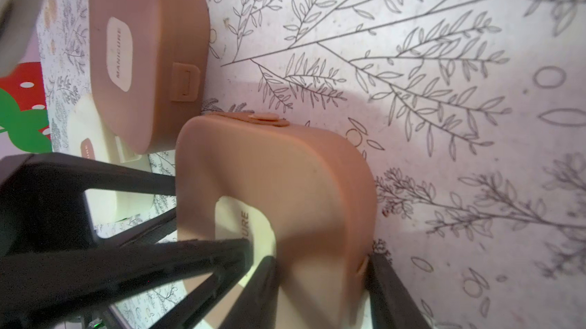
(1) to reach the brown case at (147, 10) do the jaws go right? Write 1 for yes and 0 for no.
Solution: 0
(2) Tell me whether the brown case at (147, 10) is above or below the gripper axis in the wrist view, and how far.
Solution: Up by 3.5 inches
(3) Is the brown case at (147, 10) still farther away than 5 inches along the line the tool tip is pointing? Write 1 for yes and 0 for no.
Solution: 0
